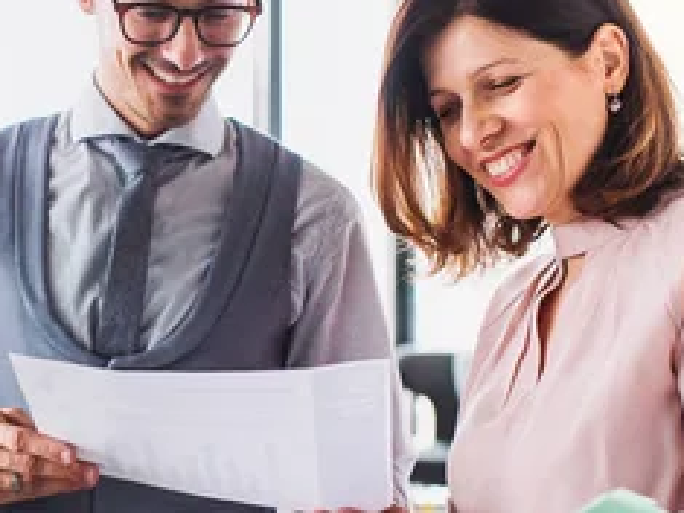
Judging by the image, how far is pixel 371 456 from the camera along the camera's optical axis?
3.94 feet

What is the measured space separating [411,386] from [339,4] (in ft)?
5.47

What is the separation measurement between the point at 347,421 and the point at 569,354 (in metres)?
0.18

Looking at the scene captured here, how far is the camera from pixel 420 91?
1.36m

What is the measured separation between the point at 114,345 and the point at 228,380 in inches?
11.1

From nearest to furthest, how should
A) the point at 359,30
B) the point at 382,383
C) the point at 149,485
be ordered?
the point at 382,383, the point at 149,485, the point at 359,30

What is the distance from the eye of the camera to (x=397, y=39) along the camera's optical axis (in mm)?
1319

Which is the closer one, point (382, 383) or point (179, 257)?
point (382, 383)

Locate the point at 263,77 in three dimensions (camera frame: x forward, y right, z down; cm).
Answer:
(595, -31, -71)

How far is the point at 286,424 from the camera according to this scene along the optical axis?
3.87ft

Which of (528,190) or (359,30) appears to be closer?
(528,190)

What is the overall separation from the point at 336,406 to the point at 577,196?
273 mm

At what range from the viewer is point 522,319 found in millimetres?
1288

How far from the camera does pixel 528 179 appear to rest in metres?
1.25

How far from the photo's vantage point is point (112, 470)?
1300mm

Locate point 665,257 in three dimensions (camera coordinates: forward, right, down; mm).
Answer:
(1145, 238, 1)

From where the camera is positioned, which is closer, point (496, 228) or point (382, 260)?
point (496, 228)

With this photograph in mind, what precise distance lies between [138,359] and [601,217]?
17.6 inches

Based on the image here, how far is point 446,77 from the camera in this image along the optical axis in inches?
50.5

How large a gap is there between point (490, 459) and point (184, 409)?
0.25m

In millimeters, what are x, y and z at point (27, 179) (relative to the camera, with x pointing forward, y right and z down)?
(1492, -314, -77)

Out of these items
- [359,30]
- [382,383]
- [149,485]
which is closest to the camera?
[382,383]

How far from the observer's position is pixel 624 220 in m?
1.23
